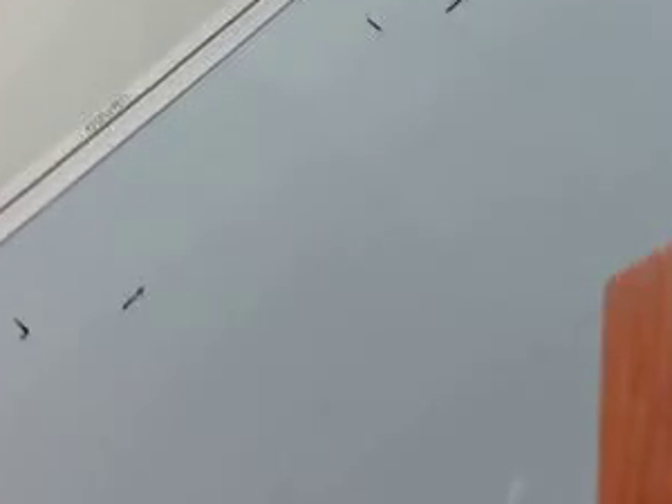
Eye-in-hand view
depth of the surface at (596, 384)
[a] 52.6 centimeters
[b] 29.8 centimeters

a

How far back from the lens is the surface at (478, 399)?
[a] 10.9 centimeters
[b] 52.3 centimeters
[c] 5.0 centimeters
[d] 23.8 centimeters

b

Range to the surface at (204, 303)?
[a] 35.0 centimeters
[b] 53.4 centimeters
[c] 23.0 centimeters
[d] 15.1 centimeters

b

How much distance separates the camera from the surface at (323, 252)?
[a] 54.2 centimeters
[b] 24.7 centimeters

a

What depth does the camera see the surface at (229, 41) at?
[a] 57.6 centimeters
[b] 13.0 centimeters
[c] 27.4 centimeters

a

